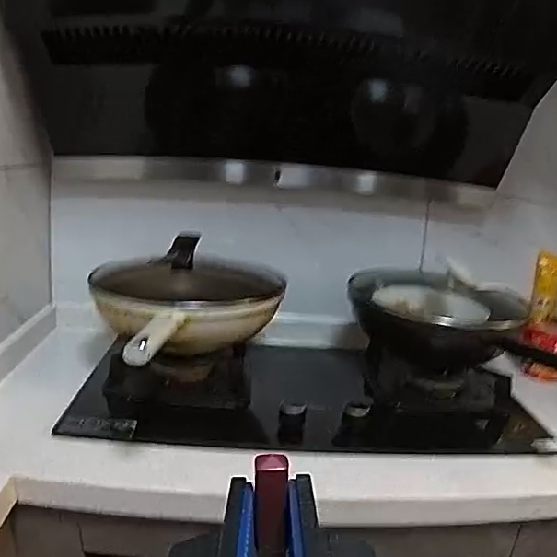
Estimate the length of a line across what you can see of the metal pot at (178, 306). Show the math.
Physical span ≈ 17.5 cm
Edge pixels: (172, 246), (213, 351)
Apparent span = √((213 − 172)² + (351 − 246)²) = 113 px
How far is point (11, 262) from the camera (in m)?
0.94
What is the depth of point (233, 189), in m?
1.11
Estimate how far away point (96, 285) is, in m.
0.85
